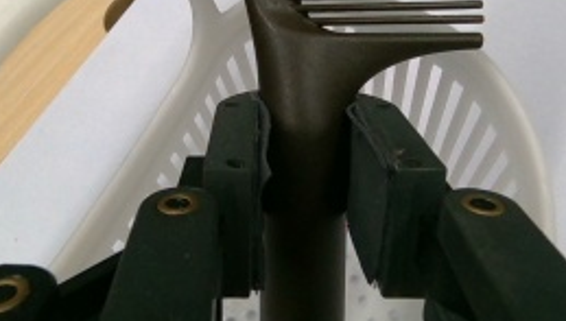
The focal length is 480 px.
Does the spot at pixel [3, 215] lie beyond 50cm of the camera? No.
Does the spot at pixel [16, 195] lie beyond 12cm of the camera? Yes.
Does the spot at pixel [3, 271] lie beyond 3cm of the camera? Yes.
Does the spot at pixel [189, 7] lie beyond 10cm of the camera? Yes.
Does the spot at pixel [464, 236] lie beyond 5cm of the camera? Yes.
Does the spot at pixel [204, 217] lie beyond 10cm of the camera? No.
